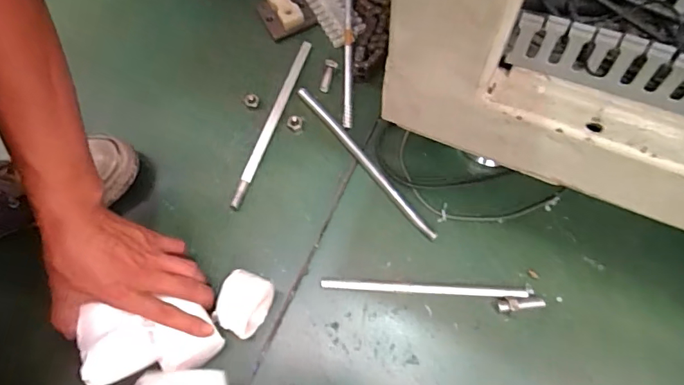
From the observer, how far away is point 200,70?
65.1 centimetres

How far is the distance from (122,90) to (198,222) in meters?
0.23

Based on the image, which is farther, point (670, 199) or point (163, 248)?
point (163, 248)

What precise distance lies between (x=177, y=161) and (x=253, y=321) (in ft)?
0.77

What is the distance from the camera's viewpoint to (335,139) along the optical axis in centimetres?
59.4

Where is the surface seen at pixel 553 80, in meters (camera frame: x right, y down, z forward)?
(0.156, -0.083, 0.352)

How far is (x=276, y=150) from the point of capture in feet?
1.94

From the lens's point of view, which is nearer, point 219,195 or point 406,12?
point 406,12

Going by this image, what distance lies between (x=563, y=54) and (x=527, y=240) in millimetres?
249

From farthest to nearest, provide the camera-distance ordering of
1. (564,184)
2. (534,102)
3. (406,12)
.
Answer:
1. (564,184)
2. (534,102)
3. (406,12)

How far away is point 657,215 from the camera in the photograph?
15.34 inches

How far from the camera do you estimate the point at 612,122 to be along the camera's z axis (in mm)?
348

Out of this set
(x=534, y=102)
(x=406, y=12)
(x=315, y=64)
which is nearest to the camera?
(x=406, y=12)

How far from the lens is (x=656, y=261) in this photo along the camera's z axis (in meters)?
0.51

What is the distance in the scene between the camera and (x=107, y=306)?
449 mm

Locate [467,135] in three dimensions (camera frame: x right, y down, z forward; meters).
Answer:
(0.108, -0.049, 0.408)

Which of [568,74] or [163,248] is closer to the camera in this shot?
[568,74]

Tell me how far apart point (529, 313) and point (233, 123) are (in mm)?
419

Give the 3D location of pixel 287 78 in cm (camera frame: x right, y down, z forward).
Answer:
(-7.2, -15.0, 61.6)

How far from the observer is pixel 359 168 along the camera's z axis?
0.58 m

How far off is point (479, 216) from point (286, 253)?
225 millimetres

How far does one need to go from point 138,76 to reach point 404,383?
52.7cm

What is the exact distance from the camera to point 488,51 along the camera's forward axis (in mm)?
309
